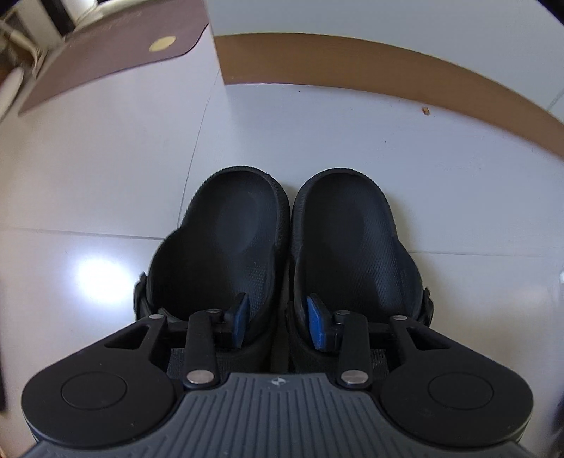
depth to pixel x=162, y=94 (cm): 31.8
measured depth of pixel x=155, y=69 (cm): 34.1
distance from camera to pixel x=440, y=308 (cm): 22.4
